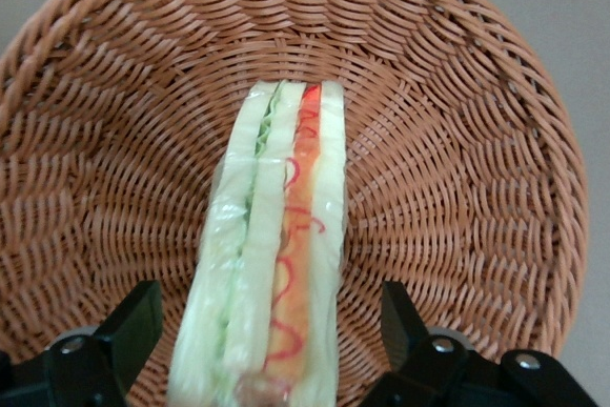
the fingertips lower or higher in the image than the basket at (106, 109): lower
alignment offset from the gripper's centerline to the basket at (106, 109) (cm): 9.3 to the left, 6.9 up
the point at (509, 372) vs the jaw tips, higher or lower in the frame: lower
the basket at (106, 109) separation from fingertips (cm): 13.3
